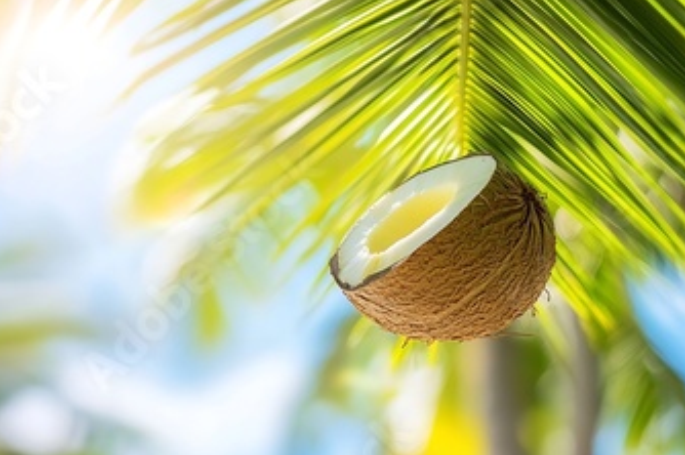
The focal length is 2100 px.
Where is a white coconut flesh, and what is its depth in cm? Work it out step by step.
Position in the image: (411, 218)
Endpoints: (339, 271), (491, 156)
Apparent span = √((491 − 339)² + (271 − 156)²) = 191 px
Actual span ≈ 10.3 cm
Distance from the camera = focal length × actual span / apparent span = 2100 × 10.3 / 191 = 113.2 cm
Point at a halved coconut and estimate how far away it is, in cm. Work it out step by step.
Position in the image: (450, 253)
Endpoints: (339, 285), (550, 220)
Apparent span = √((550 − 339)² + (285 − 220)²) = 221 px
Actual span ≈ 12.0 cm
Distance from the camera = focal length × actual span / apparent span = 2100 × 12.0 / 221 = 114.0 cm
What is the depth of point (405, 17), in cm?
124.6
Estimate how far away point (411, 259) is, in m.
1.115
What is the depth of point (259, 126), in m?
1.321
